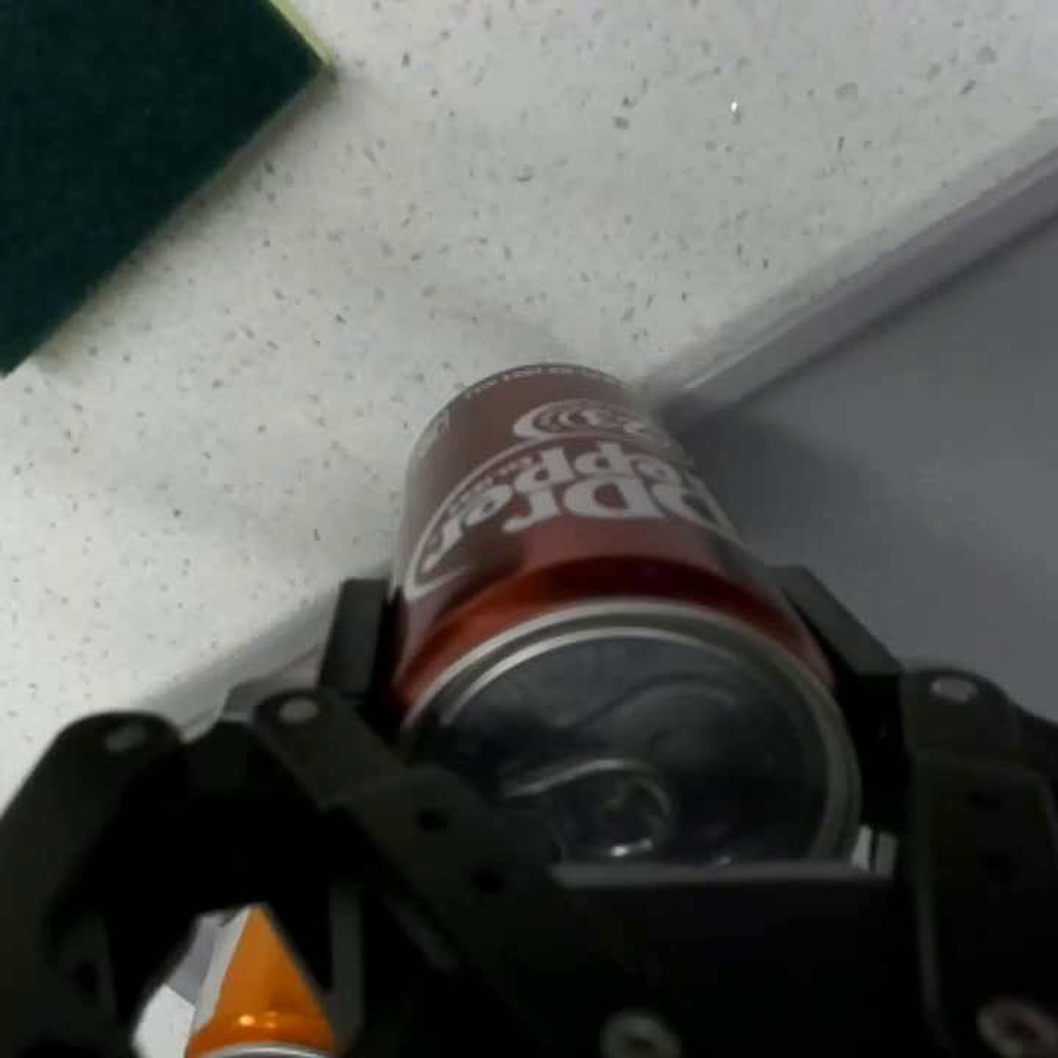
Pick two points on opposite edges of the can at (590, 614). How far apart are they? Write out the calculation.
Actual span ≈ 5.1 cm
Endpoints: (396, 614), (795, 614)
Span in pixels = 795 - 396 = 399 px
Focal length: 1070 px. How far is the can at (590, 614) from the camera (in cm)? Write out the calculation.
Distance from the camera = focal length * actual span / span in pixels = 1070 * 5.1 / 399 = 13.7 cm
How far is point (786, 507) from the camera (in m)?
0.277
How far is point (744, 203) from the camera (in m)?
0.241
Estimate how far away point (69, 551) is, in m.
0.311
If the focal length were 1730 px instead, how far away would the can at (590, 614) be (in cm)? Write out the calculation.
Distance from the camera = focal length * actual span / span in pixels = 1730 * 5.1 / 399 = 22.1 cm
